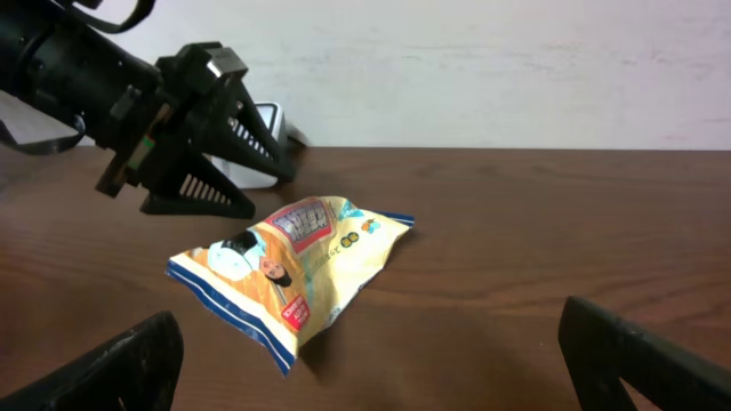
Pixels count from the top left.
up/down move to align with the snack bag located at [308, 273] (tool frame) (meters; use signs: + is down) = 0.10
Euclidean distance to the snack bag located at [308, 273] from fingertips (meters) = 0.20
